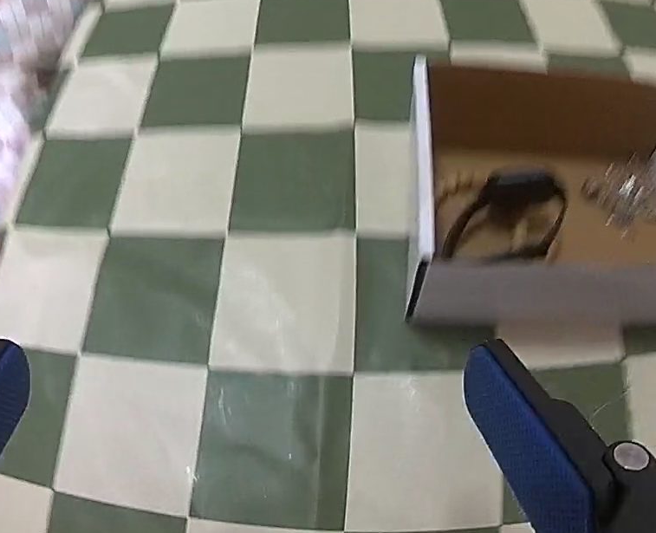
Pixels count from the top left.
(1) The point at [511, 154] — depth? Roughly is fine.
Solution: 0.32 m
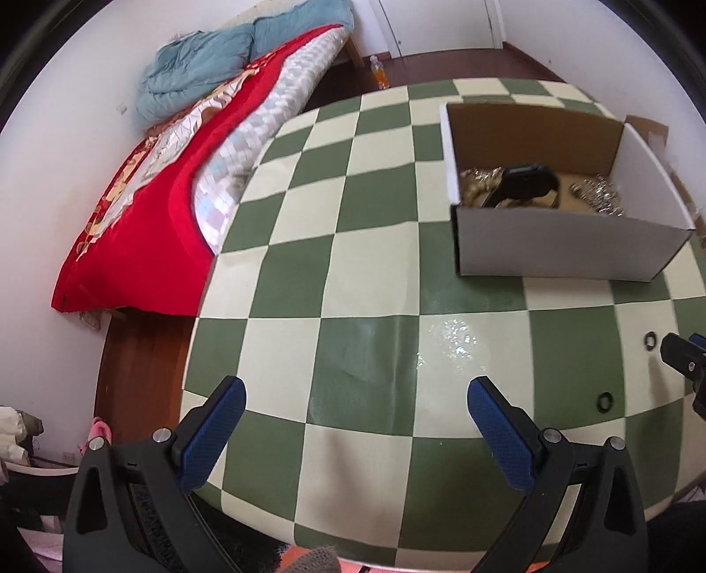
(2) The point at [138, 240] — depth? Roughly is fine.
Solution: 0.41 m
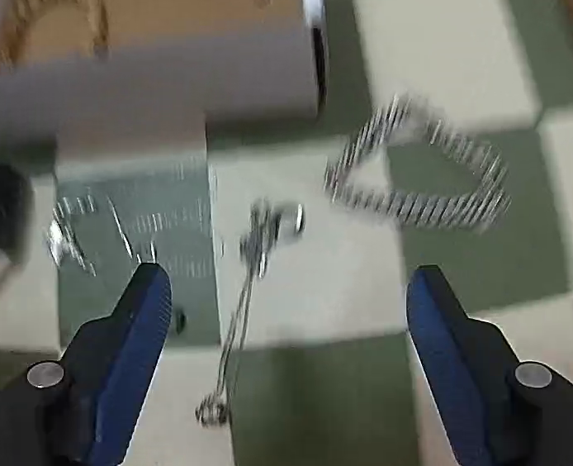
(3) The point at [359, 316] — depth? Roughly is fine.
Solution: 0.20 m
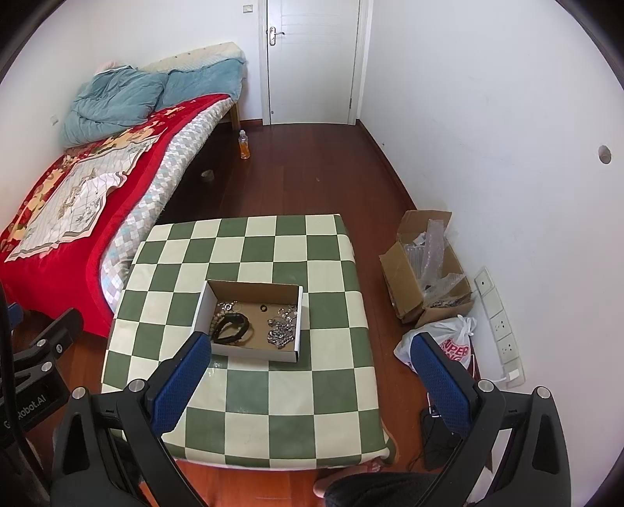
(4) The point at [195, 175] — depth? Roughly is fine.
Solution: 1.53 m
